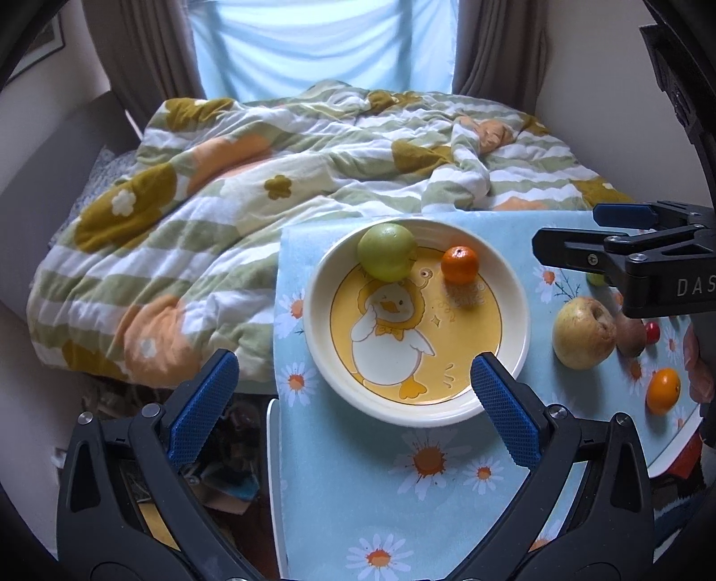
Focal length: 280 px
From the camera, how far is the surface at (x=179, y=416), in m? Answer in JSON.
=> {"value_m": 0.062}
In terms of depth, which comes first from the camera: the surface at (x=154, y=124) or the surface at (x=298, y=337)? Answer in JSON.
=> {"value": "surface at (x=298, y=337)"}
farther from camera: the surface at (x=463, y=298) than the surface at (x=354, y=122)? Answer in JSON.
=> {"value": false}
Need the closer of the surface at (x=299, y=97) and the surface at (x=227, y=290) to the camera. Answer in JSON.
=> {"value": "surface at (x=227, y=290)"}
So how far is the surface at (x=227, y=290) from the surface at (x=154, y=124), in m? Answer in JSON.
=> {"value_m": 0.739}
